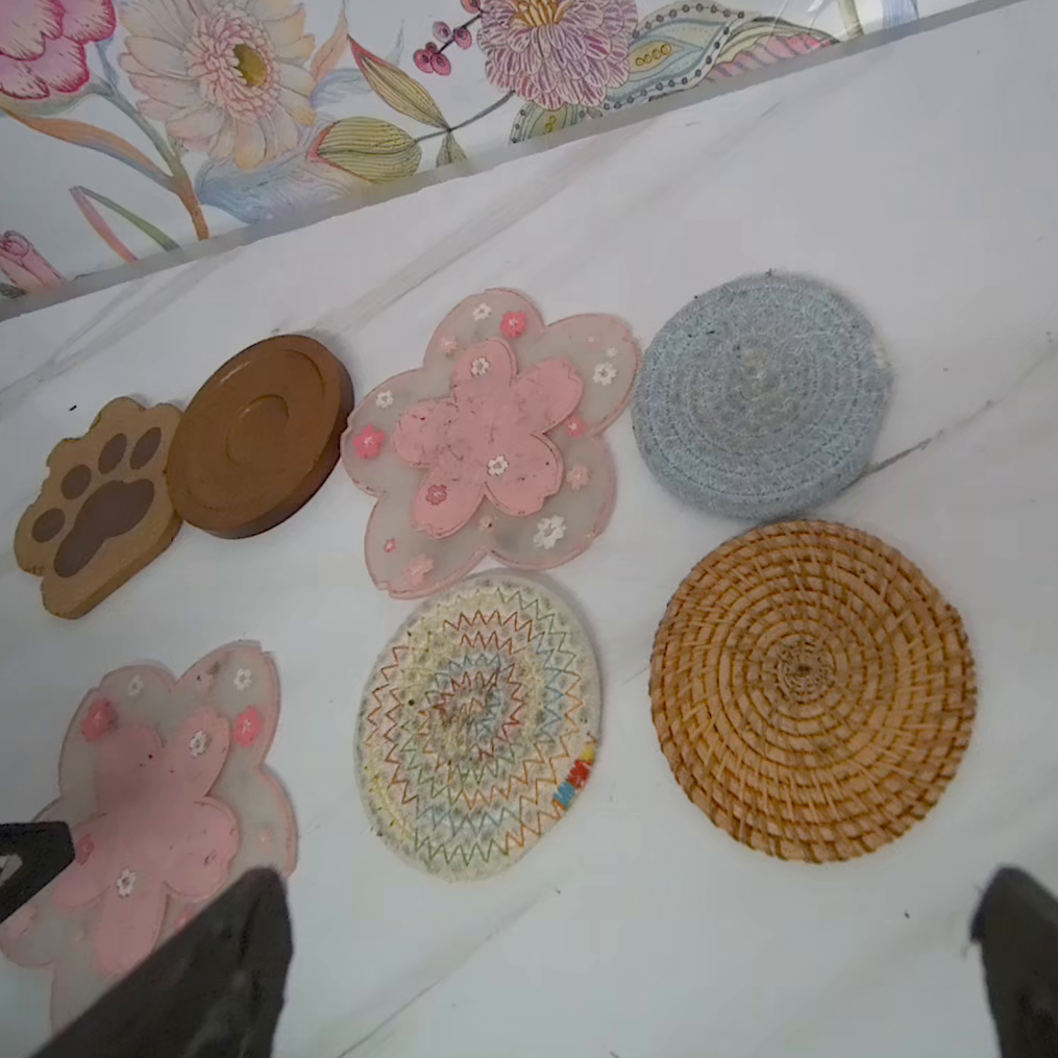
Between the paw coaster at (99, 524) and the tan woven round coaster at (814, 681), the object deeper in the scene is the paw coaster.
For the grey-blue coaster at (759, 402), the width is 103 millimetres.
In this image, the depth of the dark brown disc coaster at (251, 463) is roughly 362 millimetres.
